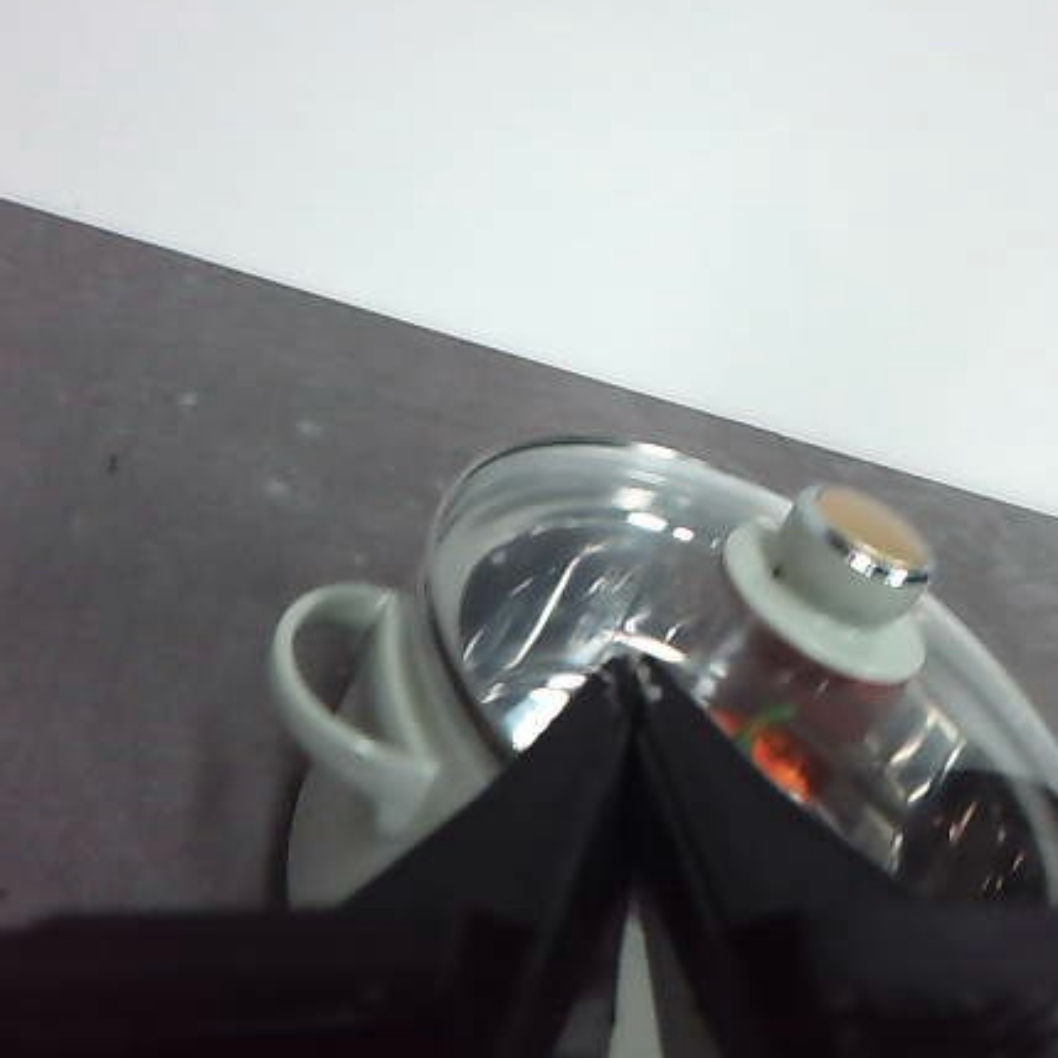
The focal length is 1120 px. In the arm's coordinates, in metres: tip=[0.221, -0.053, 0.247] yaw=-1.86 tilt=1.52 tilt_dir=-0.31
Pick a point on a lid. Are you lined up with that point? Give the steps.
Lid: at (580, 553)
Spot straight below the gripper: below the picture
Error right in the picture ~ 0.032 m
Error up in the picture ~ 0.259 m
Picture right, in the arm's axes = (cos(yaw), sin(yaw)) = (cos(-1.86), sin(-1.86)) = (-0.285, -0.958)
Picture up, in the arm's axes = (-sin(yaw), cos(yaw)) = (0.958, -0.285)
Move = error right * picture right + error up * picture up = 0.032 * (-0.285, -0.958) + 0.259 * (0.958, -0.285) = (0.239, -0.104) m
New position = tip + move = (0.221, -0.053) + (0.239, -0.104) = (0.460, -0.157) m
Length of the move = sqrt(0.239**2 + (-0.104)**2) = 0.261 m
Lined up (within 0.02 m)? 0.261 >= 0.02, so no
